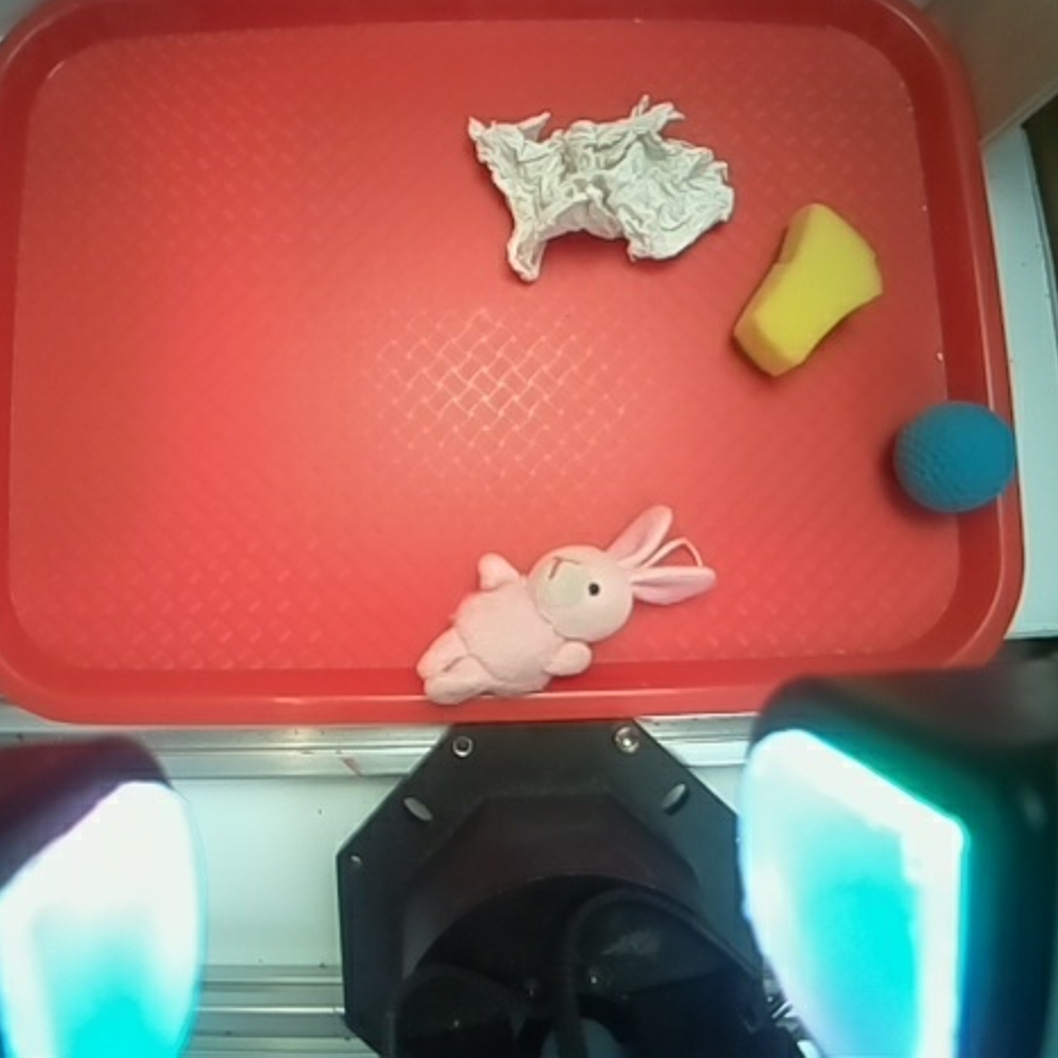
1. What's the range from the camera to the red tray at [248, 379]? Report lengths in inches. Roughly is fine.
11 inches
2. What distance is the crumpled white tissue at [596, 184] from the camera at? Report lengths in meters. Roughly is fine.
0.26 meters
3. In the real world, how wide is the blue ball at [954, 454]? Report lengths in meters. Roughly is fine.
0.04 meters
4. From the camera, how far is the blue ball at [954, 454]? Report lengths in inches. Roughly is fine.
10 inches
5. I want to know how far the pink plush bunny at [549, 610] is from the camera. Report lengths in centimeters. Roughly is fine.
25 centimeters
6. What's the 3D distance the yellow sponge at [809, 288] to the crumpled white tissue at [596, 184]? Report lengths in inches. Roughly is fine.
3 inches
